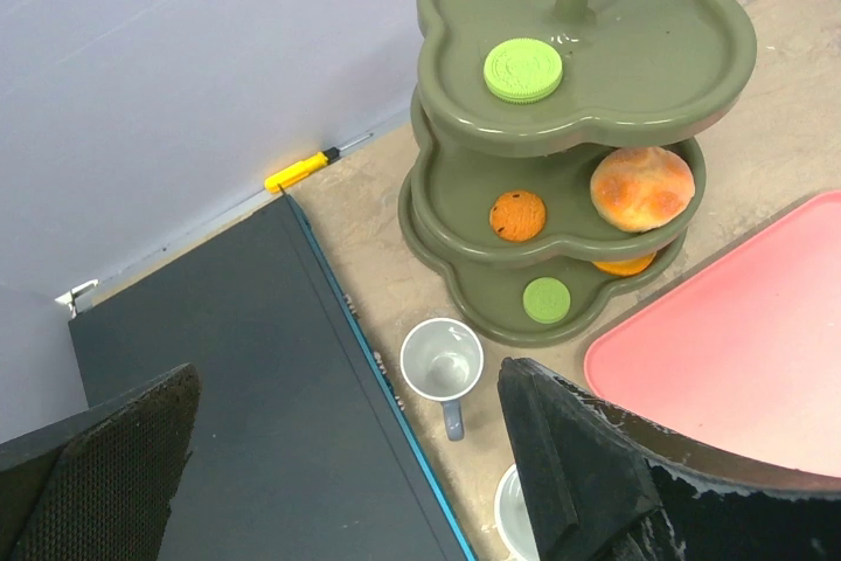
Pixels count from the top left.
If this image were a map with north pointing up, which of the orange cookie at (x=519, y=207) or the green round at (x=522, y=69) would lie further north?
the green round
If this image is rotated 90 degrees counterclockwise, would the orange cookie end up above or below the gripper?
above
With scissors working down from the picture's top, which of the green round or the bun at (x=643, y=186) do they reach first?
the green round
